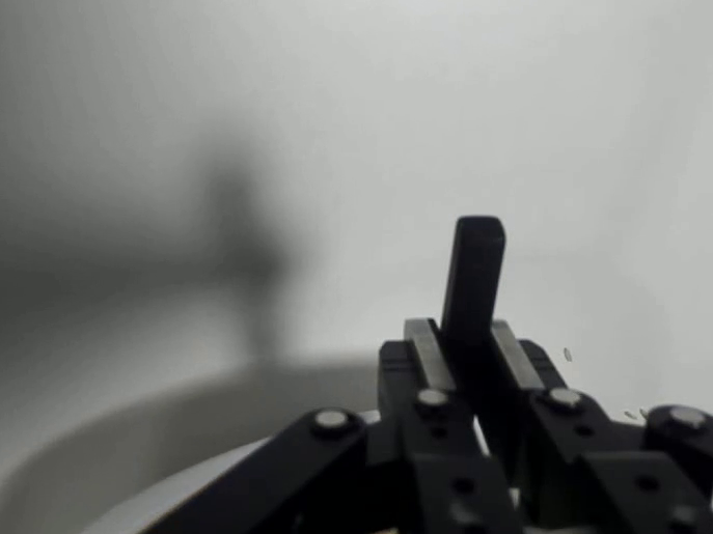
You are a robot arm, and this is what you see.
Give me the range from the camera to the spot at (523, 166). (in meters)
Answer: approx. 0.239 m
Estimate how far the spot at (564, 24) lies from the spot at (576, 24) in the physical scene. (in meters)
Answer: approx. 0.004 m
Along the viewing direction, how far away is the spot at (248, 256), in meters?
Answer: approx. 0.222 m
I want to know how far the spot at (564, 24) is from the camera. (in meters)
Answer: approx. 0.220 m
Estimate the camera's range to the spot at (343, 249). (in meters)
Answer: approx. 0.232 m
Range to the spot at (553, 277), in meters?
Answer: approx. 0.265 m
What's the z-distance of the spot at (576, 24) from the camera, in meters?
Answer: approx. 0.221 m
